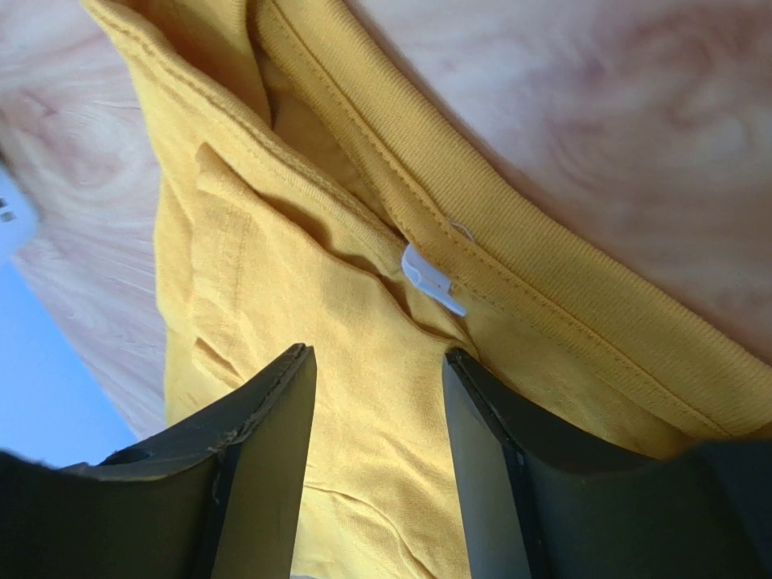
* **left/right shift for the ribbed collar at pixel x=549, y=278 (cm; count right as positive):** 3.6
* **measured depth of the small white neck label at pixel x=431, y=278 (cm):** 12.3
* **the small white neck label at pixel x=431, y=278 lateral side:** right
